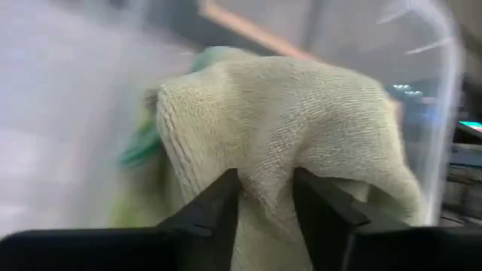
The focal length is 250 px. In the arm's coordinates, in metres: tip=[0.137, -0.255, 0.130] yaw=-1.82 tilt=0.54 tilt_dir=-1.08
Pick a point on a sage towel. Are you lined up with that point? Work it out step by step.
Sage towel: at (301, 129)
Where the gripper would land: (267, 177)
Gap right in the image ~ 0.010 m
Gap up in the image ~ 0.021 m
Image right, in the arm's axes = (cos(yaw), sin(yaw)) = (cos(-1.82), sin(-1.82)) = (-0.247, -0.969)
Image up, in the arm's axes = (-sin(yaw), cos(yaw)) = (0.969, -0.247)
Move = gap right * image right + gap up * image up = 0.010 * (-0.247, -0.969) + 0.021 * (0.969, -0.247) = (0.018, -0.015) m
Target = tip + move = (0.137, -0.255) + (0.018, -0.015) = (0.155, -0.270) m
Distance to move = sqrt(0.018**2 + (-0.015)**2) = 0.023 m
Lined up (within 0.02 m)? 0.023 >= 0.02, so no
